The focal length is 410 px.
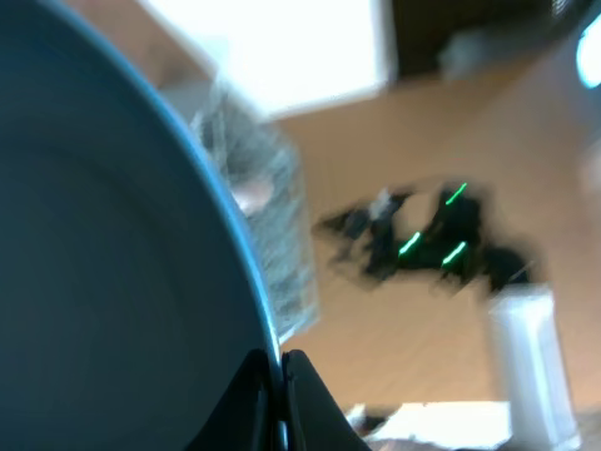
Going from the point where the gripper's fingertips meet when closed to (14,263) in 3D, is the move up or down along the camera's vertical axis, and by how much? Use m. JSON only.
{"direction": "up", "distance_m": 0.021}

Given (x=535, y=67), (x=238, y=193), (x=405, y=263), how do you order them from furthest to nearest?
1. (x=535, y=67)
2. (x=238, y=193)
3. (x=405, y=263)

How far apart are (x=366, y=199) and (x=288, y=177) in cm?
21.3

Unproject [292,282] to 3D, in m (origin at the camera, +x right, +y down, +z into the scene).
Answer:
(-0.023, 0.143, 1.023)

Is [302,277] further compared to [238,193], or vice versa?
[302,277]

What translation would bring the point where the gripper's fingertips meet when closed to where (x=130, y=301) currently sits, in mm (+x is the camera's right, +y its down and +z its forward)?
(-48, -9, 35)

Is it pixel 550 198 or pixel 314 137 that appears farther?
pixel 314 137

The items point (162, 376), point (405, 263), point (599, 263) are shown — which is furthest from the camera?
point (599, 263)

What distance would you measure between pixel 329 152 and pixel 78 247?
3.370 feet

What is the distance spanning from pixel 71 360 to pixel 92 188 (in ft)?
0.196

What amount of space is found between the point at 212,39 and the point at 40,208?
786mm

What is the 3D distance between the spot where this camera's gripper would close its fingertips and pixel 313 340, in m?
1.010

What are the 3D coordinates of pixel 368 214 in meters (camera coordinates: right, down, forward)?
(0.094, -0.015, 0.578)

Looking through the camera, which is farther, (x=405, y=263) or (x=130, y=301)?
(x=405, y=263)

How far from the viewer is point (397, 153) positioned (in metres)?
1.084

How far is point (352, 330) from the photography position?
3.449 feet

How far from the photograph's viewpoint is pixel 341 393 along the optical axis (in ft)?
3.377

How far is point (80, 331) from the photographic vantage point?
0.435 ft

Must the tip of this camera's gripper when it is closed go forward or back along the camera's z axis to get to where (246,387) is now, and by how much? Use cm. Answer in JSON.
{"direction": "back", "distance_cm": 2.2}

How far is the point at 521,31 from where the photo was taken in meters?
1.013

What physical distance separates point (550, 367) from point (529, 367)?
2.2cm

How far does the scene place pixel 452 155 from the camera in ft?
3.449

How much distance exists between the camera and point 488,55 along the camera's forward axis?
1061 mm

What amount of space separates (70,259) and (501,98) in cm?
112.9

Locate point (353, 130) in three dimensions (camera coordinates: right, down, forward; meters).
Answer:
(0.142, -0.257, 1.120)

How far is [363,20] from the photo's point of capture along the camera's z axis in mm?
849

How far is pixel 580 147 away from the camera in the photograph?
997 mm
